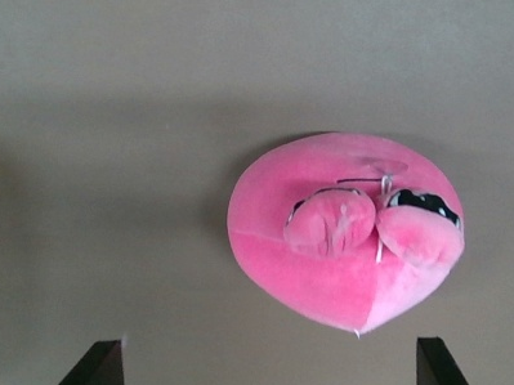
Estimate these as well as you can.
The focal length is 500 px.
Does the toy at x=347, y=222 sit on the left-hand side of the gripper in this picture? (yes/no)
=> No.
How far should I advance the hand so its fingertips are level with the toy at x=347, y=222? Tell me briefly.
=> 13.3cm in the pointing direction.
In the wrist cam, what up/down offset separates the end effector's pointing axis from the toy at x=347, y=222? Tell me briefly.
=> 1.2cm up in the tool frame.
